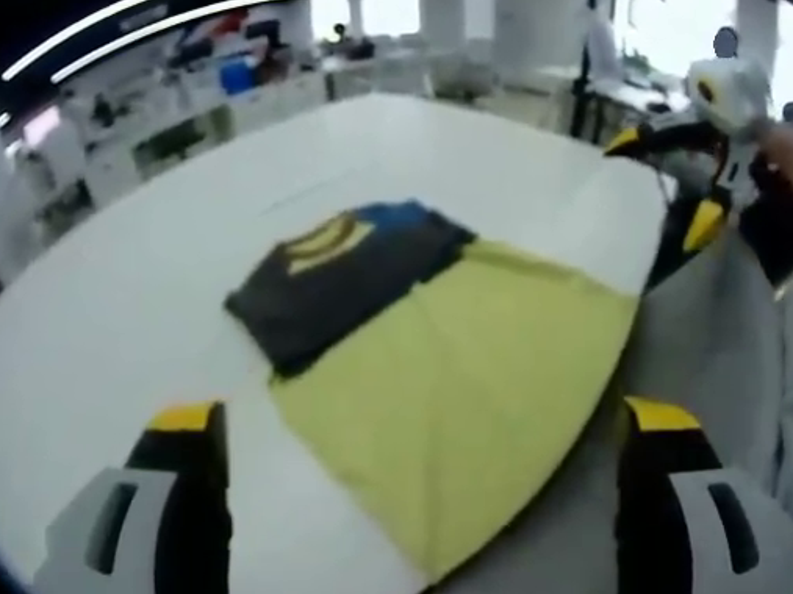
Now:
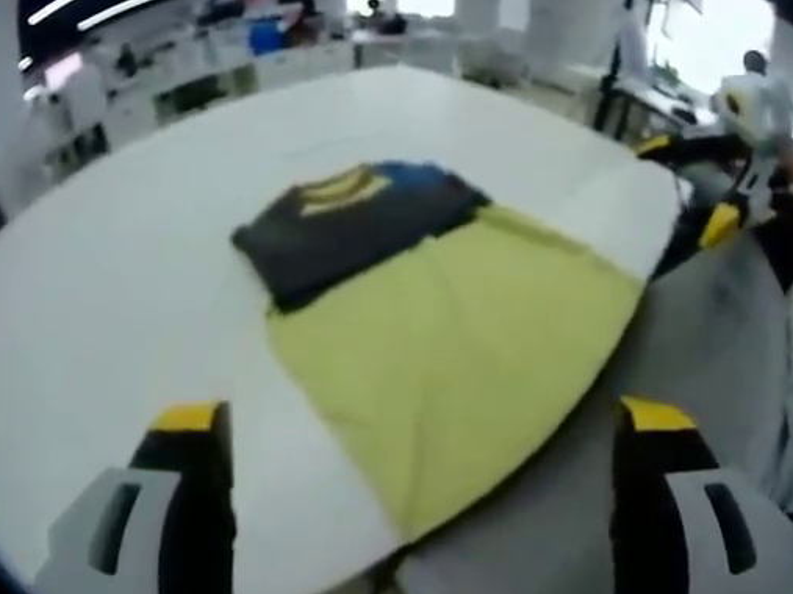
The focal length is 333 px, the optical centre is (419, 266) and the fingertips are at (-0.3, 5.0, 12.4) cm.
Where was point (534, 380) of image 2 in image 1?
[536, 416]
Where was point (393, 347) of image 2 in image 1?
[395, 402]
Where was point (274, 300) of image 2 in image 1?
[274, 368]
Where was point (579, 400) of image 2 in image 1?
[582, 430]
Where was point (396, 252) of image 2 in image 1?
[387, 303]
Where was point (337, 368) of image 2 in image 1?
[342, 428]
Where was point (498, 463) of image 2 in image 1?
[511, 497]
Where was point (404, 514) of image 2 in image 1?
[425, 558]
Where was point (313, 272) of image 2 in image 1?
[309, 334]
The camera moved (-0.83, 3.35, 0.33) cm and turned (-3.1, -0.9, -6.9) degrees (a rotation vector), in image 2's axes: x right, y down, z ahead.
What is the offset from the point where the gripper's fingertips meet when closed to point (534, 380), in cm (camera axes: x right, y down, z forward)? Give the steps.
In image 1: (536, 416)
Lens distortion: too large to triangulate
Depth by eye ≈ 26.5 cm
Right of the camera ≈ 9.9 cm
Down from the camera ≈ 9.9 cm
Offset = (right, down, depth) - fingertips = (9.9, 9.9, 26.5) - (-0.3, 5.0, 12.4) = (10.2, 4.9, 14.1) cm
Is that point where the fingertips would close? no
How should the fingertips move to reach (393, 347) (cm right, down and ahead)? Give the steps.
In image 1: (395, 402)
Lens distortion: too large to triangulate
Depth by eye ≈ 28.6 cm
Right of the camera ≈ -2.3 cm
Down from the camera ≈ 7.2 cm
Offset = (right, down, depth) - fingertips = (-2.3, 7.2, 28.6) - (-0.3, 5.0, 12.4) = (-2.0, 2.2, 16.2) cm
Is that point where the fingertips would close? no
